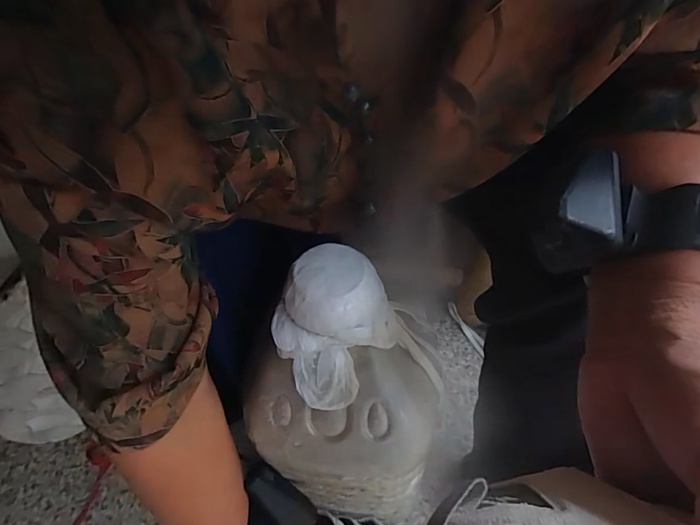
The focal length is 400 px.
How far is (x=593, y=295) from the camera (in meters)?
0.208

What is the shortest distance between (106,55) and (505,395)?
0.398m

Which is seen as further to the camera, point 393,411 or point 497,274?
point 497,274

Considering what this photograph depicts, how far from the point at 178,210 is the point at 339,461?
0.225m

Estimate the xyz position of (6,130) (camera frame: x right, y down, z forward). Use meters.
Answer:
(-0.134, -0.051, 0.151)

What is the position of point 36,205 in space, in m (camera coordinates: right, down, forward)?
(-0.149, -0.027, 0.185)

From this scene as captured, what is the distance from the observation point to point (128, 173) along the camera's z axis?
0.638 ft

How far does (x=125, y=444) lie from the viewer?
10.10 inches

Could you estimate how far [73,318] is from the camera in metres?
0.226

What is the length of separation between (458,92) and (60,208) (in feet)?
0.661

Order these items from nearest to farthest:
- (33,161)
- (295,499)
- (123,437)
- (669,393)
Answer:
(669,393), (33,161), (123,437), (295,499)

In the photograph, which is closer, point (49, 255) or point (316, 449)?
point (49, 255)

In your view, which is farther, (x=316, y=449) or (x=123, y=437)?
(x=316, y=449)

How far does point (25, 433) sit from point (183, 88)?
2.170ft

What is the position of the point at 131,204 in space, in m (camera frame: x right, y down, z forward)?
(-0.112, -0.030, 0.201)

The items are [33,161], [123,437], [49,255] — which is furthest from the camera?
[123,437]

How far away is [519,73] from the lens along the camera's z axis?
20.4cm

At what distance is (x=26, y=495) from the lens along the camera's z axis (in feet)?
1.877

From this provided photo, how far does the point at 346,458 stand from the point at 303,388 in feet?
0.219

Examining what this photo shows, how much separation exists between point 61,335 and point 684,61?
37.9cm

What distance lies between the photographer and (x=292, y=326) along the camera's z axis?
29.7cm

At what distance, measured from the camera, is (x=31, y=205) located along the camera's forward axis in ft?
0.610

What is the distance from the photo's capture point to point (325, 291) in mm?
279
